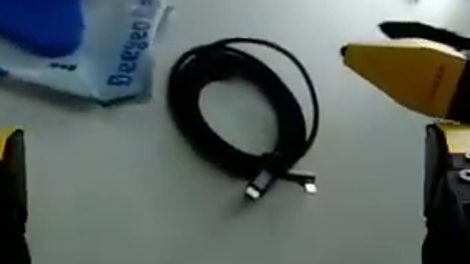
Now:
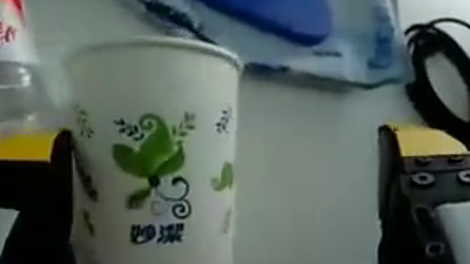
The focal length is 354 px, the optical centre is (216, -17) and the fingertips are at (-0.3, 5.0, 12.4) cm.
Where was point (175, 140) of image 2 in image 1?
out of view
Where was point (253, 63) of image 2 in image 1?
out of view
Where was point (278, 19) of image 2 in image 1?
[18, 28]
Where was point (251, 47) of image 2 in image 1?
out of view
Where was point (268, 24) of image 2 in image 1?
[8, 32]
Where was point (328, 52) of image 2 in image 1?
[64, 64]
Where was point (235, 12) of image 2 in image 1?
out of view
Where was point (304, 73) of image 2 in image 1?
[26, 81]
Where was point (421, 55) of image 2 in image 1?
[200, 77]
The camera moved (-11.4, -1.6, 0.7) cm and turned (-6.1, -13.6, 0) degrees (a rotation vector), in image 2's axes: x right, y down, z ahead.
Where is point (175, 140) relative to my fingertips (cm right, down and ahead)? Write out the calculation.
Same point in image 1: out of view, so can't triangulate
Depth ~ 9.9 cm
Right of the camera ~ -1.2 cm
Down from the camera ~ 4.8 cm
From the fingertips = (right, down, depth) - fingertips = (-1.2, 4.8, 9.9) - (-0.3, 5.0, 12.4) = (-0.9, -0.2, -2.5) cm
Between the fingers? maybe
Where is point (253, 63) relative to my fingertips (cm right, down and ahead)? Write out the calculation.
Same point in image 1: out of view, so can't triangulate
Depth ~ 19.1 cm
Right of the camera = (x - centre x) * depth / focal length = (253 - 216) * 19.1 / 354 = 2.0 cm
Down from the camera = (y - centre y) * depth / focal length = (63 - (-17)) * 19.1 / 354 = 4.3 cm
From the fingertips = (right, down, depth) - fingertips = (2.0, 4.3, 19.1) - (-0.3, 5.0, 12.4) = (2.3, -0.7, 6.7) cm
Between the fingers? no
